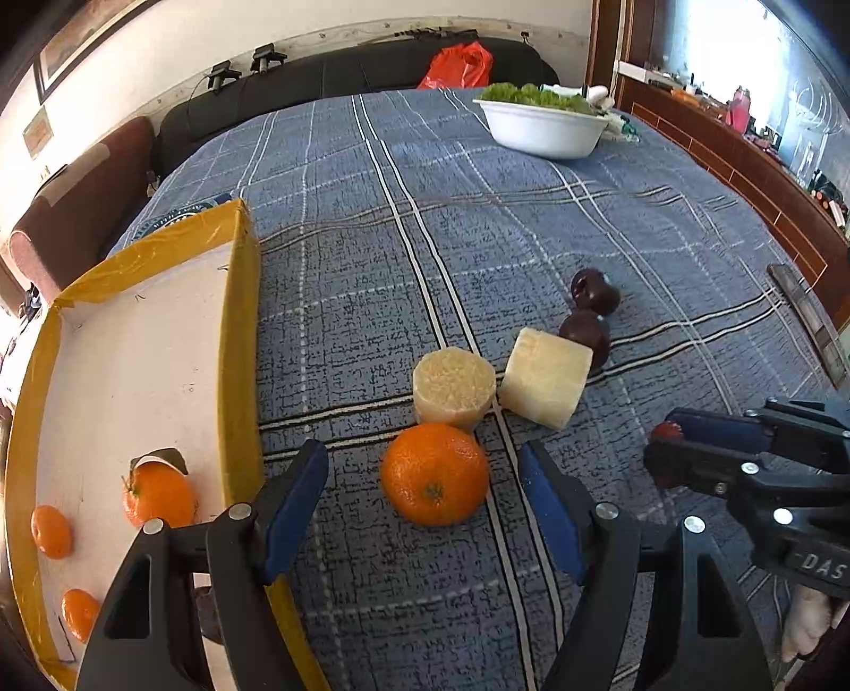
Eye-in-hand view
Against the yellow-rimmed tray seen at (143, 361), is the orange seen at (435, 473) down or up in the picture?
down

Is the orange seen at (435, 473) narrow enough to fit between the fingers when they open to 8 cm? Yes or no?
yes

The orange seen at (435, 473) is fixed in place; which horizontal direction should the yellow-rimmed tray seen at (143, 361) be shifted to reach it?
right

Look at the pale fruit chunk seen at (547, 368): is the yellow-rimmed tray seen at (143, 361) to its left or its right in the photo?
left

